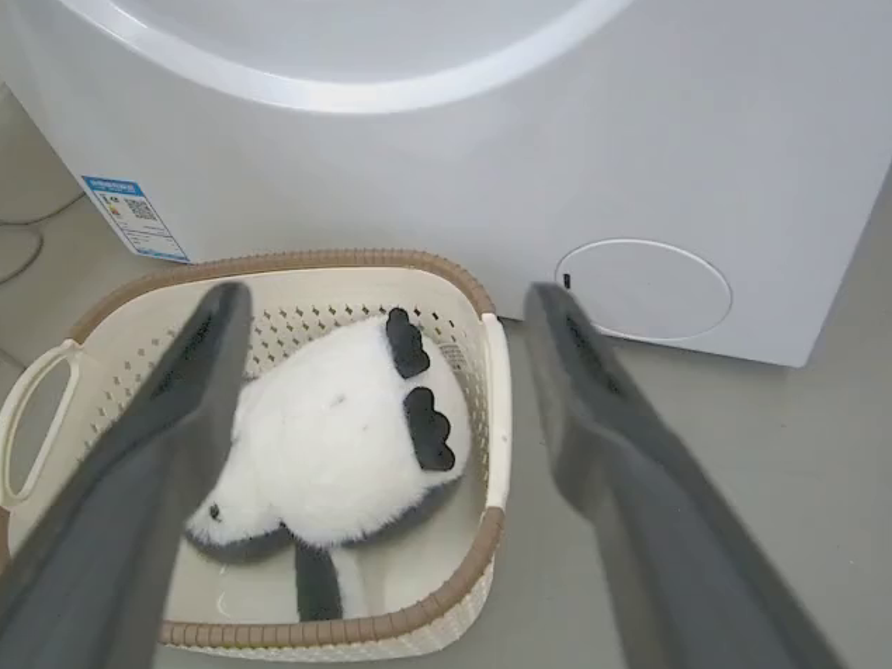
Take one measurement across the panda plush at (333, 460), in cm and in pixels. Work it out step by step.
True size ≈ 18.7 cm
Endpoints: (266, 557), (422, 333)
Size in the image = √((422 − 266)² + (557 − 333)²) = 273 px
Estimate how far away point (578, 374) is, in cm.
9.3
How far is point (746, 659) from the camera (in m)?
0.062
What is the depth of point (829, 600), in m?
0.414
